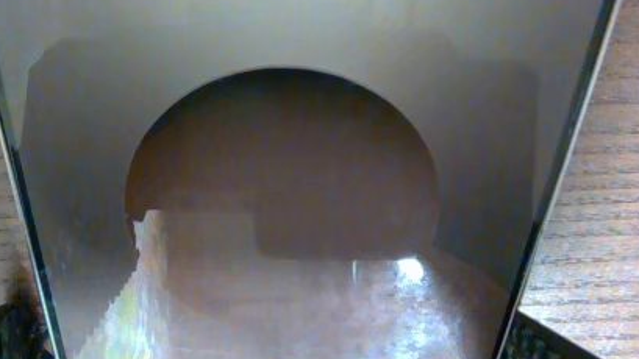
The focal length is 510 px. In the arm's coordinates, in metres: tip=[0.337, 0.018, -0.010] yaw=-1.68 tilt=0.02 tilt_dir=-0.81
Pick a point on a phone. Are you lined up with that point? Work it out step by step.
Phone: at (285, 61)
Spot straight below the gripper: (267, 336)
Error right in the image ≈ 0.002 m
Error up in the image ≈ 0.053 m
Image right, in the arm's axes = (cos(yaw), sin(yaw)) = (cos(-1.68), sin(-1.68)) = (-0.109, -0.994)
Image up, in the arm's axes = (-sin(yaw), cos(yaw)) = (0.994, -0.109)
Move = error right * image right + error up * image up = 0.002 * (-0.109, -0.994) + 0.053 * (0.994, -0.109) = (0.052, -0.008) m
Goal = tip + move = (0.337, 0.018) + (0.052, -0.008) = (0.389, 0.010) m
Distance to move = sqrt(0.052^2 + (-0.008)^2) = 0.053 m
Lined up (within 0.02 m)? 0.053 >= 0.02, so no
